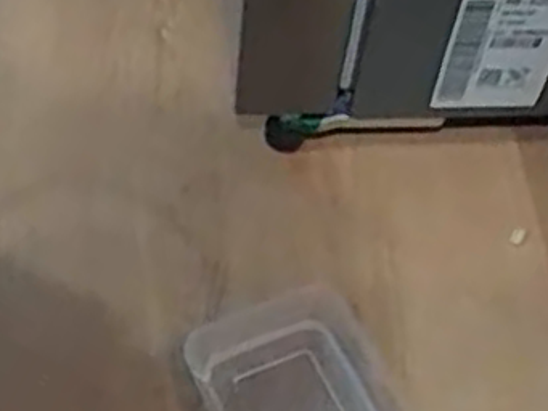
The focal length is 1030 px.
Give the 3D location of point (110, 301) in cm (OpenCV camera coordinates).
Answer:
(-10.9, 6.3, 67.9)

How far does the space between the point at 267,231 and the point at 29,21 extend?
264 millimetres

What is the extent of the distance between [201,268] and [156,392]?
100 mm

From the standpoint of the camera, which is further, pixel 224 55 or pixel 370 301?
pixel 224 55

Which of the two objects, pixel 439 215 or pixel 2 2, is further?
pixel 2 2

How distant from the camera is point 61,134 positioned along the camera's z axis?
0.760m

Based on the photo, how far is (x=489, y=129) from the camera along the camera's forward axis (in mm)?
812

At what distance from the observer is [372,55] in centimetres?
72.9

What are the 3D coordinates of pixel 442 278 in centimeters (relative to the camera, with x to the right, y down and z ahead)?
(11.8, 5.1, 71.6)

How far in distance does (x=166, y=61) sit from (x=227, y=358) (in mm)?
264

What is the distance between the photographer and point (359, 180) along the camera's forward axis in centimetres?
75.9

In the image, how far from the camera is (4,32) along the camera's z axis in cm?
81.1

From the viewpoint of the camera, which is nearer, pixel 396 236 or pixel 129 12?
pixel 396 236

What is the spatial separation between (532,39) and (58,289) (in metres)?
0.366

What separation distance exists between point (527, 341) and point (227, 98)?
28.3 cm

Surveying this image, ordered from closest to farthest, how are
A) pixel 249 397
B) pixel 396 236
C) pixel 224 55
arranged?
pixel 249 397 → pixel 396 236 → pixel 224 55

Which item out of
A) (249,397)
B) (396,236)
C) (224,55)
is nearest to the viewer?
(249,397)

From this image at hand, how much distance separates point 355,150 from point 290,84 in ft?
0.249

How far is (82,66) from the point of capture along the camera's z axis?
31.44 inches

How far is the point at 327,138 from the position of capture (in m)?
0.775

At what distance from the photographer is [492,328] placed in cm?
70.4

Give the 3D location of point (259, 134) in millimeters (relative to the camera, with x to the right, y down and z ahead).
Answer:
(-11, -53, 773)

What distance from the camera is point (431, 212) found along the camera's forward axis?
74.4 centimetres
